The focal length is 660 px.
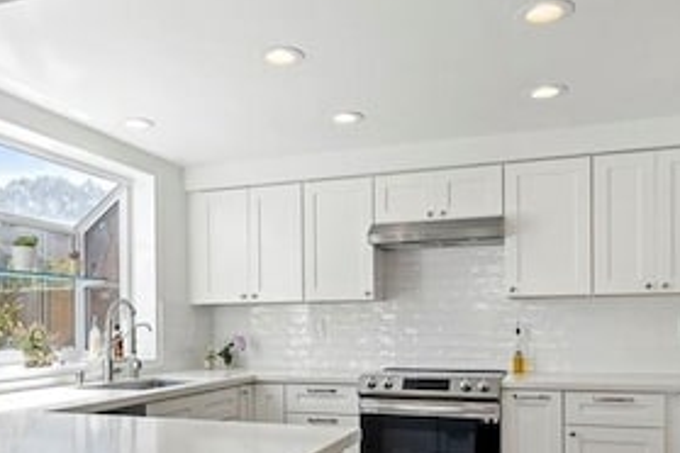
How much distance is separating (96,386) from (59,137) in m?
1.29

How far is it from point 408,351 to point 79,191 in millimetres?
2265

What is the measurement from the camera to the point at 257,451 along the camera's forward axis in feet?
4.67

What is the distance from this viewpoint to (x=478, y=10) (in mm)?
2488

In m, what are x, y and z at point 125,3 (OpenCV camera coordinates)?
(-0.72, -0.72, 2.30)

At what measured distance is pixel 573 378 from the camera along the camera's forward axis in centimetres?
361

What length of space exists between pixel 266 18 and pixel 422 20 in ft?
1.84

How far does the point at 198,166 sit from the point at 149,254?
75cm

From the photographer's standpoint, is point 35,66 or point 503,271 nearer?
point 35,66

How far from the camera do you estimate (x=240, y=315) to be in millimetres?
4731

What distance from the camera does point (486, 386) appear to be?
139 inches

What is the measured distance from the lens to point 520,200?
12.9ft

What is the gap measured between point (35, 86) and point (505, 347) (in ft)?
9.72

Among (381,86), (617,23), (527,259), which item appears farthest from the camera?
(527,259)

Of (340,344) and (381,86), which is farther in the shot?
(340,344)

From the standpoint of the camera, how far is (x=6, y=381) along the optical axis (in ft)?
9.81

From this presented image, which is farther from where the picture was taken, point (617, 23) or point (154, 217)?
point (154, 217)

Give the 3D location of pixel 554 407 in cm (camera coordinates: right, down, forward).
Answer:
(111, 97, 344)

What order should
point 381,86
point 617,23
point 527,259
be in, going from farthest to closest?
point 527,259, point 381,86, point 617,23

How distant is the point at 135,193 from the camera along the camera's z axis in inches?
169

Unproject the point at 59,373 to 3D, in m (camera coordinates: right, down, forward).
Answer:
(-1.49, 0.79, 3.35)

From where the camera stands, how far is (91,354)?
368 cm

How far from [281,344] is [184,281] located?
81cm
